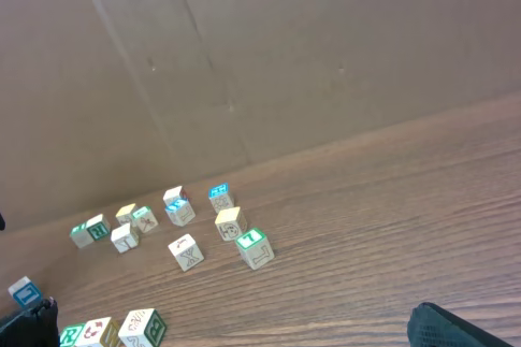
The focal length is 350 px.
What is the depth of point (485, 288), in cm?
27.0
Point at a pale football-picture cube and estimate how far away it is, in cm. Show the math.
Location: (143, 328)
Endpoints: (120, 330), (165, 330)
Size in pixels = 165 - 120 = 45 px
Physical size: about 4.4 cm
Distance = focal length * physical size / size in pixels = 350 * 4.4 / 45 = 34.2 cm
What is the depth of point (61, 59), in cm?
60.8
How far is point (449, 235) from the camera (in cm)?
32.8
